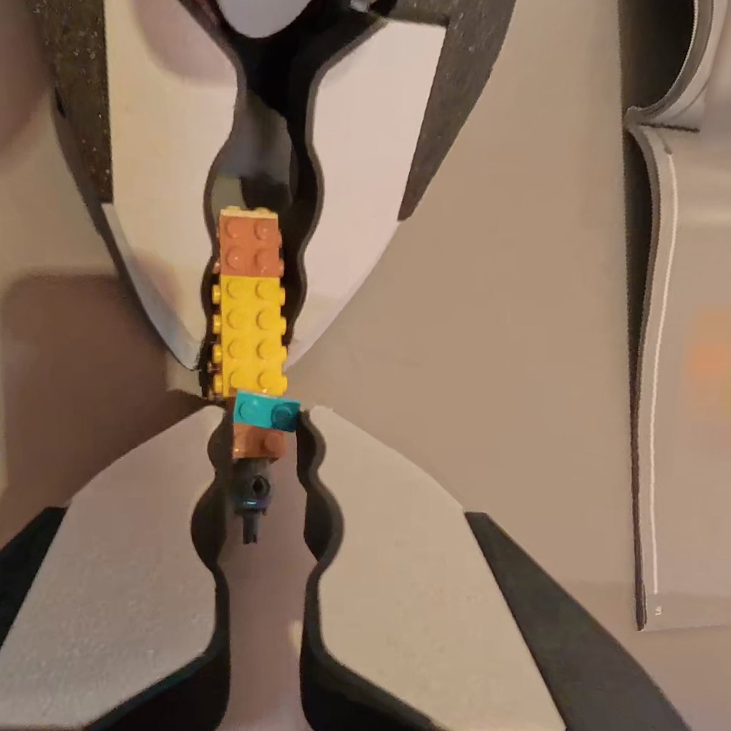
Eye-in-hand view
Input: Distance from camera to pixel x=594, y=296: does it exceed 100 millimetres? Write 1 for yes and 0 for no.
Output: 1
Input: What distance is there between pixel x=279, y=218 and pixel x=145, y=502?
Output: approx. 130 millimetres
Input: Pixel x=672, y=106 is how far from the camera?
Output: approx. 238 millimetres
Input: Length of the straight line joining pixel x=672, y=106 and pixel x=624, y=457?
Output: approx. 123 millimetres
